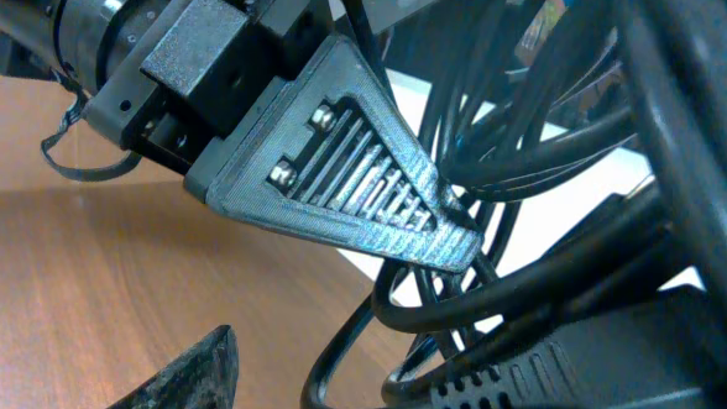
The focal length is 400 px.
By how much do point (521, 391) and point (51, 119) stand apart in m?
0.967

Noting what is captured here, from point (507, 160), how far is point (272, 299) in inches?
24.79

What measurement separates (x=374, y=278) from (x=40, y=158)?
71.3cm

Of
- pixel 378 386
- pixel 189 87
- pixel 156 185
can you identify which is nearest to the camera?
pixel 189 87

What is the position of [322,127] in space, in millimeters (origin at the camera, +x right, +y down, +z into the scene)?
(-12, -23, 120)

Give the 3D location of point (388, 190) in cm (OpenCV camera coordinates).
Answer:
(0.8, -0.4, 12.7)

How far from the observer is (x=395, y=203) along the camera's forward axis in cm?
12.7

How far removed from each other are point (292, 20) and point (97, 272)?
68.6 centimetres

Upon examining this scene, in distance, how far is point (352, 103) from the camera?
0.405ft

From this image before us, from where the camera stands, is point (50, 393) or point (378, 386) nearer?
point (50, 393)

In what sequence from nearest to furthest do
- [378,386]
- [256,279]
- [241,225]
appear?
[378,386], [256,279], [241,225]

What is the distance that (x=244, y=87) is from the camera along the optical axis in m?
0.111

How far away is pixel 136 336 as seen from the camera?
0.540 m

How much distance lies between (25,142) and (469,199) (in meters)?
0.938

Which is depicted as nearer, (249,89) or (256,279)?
(249,89)

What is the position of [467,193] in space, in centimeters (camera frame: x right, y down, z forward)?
(3.3, -0.4, 13.0)

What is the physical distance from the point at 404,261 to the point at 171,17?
0.303 ft

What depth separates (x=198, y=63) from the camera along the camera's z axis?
0.319ft

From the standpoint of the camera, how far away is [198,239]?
0.792 meters

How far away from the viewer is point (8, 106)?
0.716 metres

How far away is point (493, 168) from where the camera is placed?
117 mm

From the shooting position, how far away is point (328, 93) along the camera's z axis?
120 millimetres

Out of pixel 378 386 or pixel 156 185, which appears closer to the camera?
pixel 378 386
